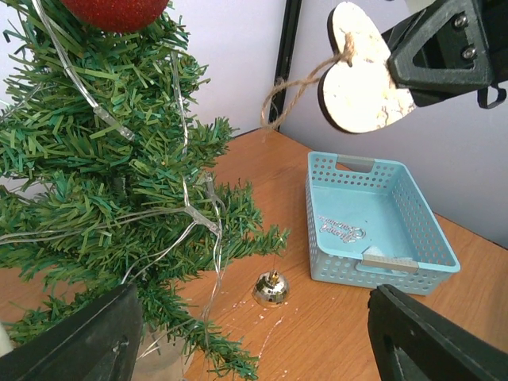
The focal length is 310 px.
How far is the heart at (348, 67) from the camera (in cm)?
17.0
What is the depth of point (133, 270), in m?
0.261
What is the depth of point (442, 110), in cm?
66.0
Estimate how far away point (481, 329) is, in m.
0.460
